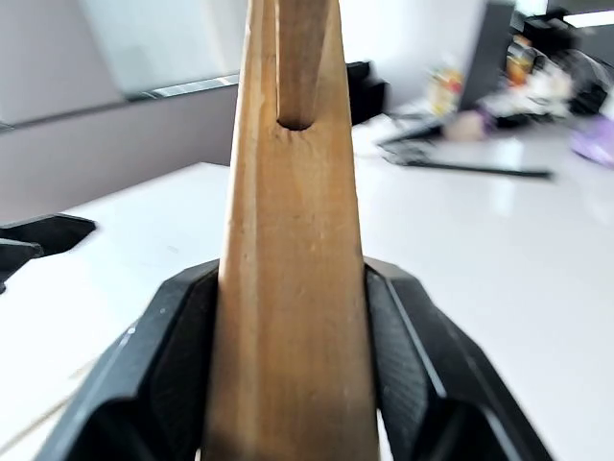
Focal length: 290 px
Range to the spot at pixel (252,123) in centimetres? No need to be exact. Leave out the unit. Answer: 10
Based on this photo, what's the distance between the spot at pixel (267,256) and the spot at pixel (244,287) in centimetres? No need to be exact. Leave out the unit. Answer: 1
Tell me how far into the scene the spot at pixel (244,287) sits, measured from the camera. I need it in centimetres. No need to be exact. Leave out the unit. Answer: 8
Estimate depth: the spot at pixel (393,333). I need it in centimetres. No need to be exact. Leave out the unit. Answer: 6
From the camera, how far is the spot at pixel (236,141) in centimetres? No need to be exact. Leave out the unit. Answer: 10
